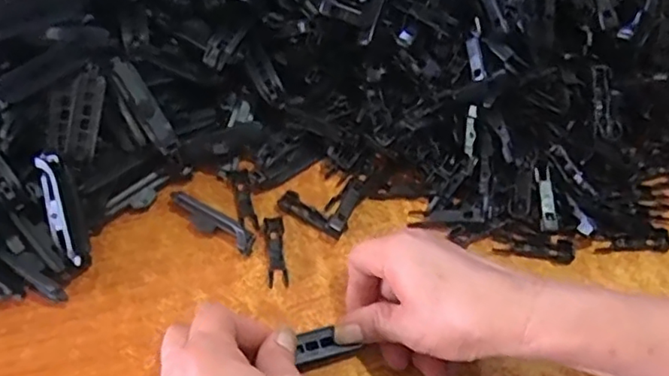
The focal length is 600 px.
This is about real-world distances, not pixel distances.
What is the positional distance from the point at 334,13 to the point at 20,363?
32.1 centimetres

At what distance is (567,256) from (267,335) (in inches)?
8.54

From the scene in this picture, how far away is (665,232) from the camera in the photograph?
1.413ft

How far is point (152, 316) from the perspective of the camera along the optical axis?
394mm

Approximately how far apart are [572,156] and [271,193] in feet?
0.744

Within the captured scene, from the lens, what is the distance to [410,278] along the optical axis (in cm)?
33.3

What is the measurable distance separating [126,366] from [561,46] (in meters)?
0.382

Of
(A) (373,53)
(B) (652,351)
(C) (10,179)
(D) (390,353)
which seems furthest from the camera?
(A) (373,53)

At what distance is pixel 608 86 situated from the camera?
444mm

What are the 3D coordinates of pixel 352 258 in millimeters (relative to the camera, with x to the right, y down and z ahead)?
(11, 44, 376)

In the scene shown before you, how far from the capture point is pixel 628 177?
17.63 inches

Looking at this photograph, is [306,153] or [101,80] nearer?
[101,80]

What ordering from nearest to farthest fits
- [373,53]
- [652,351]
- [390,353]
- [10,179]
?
[652,351]
[390,353]
[10,179]
[373,53]

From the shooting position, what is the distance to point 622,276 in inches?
16.32

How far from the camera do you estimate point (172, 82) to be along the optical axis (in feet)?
1.492

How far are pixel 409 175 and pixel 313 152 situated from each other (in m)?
0.078

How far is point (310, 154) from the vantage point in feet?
1.545

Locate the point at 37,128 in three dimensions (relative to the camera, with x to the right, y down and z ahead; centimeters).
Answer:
(-20.5, -4.1, 41.1)

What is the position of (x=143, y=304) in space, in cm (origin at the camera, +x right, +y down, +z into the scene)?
(-12.8, 7.8, 39.8)

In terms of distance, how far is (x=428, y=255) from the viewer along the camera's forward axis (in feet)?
1.097

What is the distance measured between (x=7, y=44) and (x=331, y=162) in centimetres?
24.4

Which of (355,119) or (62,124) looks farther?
(355,119)

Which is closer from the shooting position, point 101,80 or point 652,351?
point 652,351
